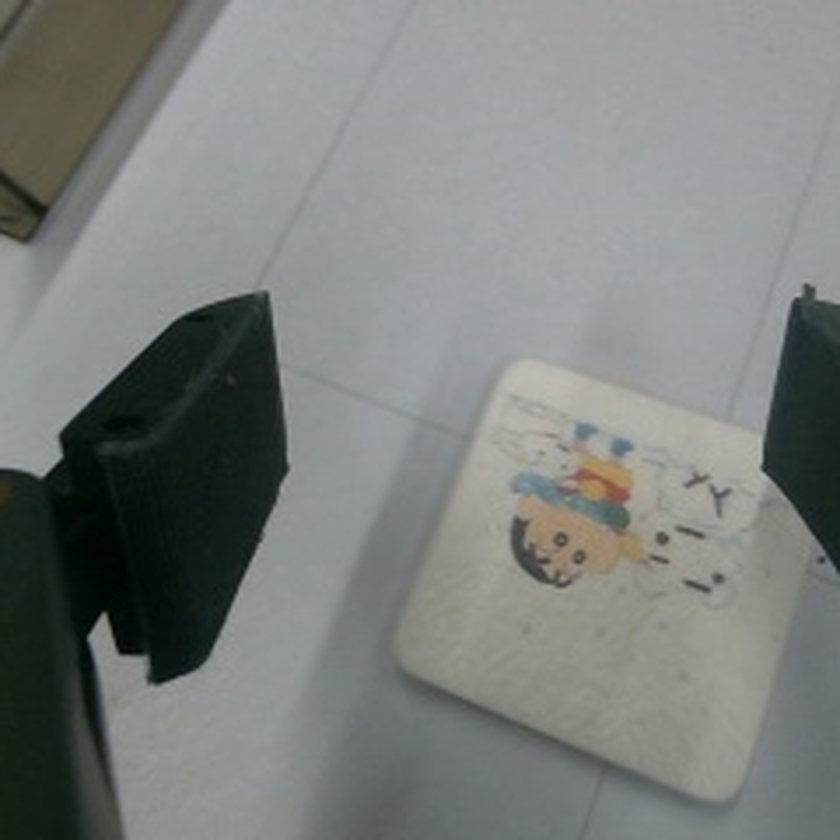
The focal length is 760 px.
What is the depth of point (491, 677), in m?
0.12
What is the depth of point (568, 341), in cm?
14.0
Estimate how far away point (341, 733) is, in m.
0.12
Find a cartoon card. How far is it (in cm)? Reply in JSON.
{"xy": [603, 572], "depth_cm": 12.2}
